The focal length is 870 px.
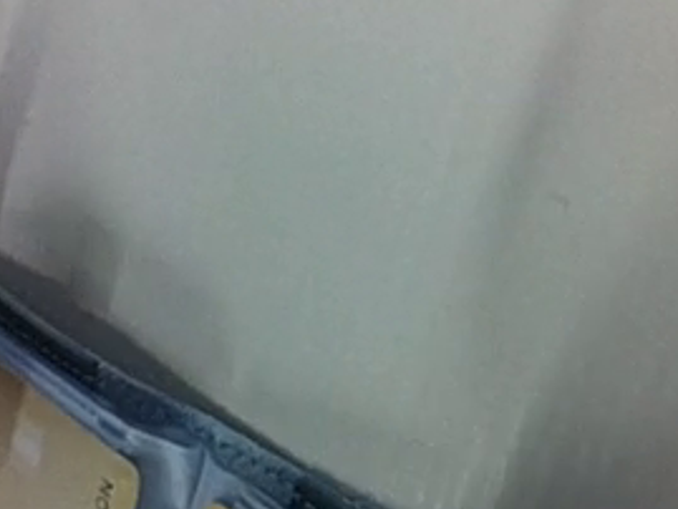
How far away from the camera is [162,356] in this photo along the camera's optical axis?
0.14 metres

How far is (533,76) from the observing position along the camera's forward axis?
0.10 metres

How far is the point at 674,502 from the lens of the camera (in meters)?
0.09

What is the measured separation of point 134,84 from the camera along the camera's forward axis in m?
0.15

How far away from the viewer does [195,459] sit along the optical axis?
12.2cm

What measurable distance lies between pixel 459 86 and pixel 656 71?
0.03m

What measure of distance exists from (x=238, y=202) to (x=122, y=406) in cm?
3.7

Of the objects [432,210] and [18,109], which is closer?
[432,210]

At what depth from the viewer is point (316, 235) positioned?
12.2 cm

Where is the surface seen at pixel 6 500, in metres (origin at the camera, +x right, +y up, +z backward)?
(-0.062, -0.044, -0.147)

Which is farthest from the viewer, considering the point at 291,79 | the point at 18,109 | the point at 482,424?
the point at 18,109

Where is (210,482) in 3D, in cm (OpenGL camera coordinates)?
(-1.9, -3.2, -11.9)

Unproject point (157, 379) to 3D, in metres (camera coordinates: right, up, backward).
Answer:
(-0.030, -0.020, -0.140)

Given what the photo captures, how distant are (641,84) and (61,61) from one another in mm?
118

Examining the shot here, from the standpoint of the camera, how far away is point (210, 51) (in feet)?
0.46

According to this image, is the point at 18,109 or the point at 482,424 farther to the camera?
the point at 18,109

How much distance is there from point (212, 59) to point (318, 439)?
0.06 meters

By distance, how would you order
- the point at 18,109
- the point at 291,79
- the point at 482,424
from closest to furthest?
the point at 482,424 < the point at 291,79 < the point at 18,109

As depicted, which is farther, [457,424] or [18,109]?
[18,109]

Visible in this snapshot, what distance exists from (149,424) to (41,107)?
0.253 feet

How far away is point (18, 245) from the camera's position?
0.17m

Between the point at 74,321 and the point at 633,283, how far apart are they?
103 millimetres

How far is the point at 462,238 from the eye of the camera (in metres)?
0.11
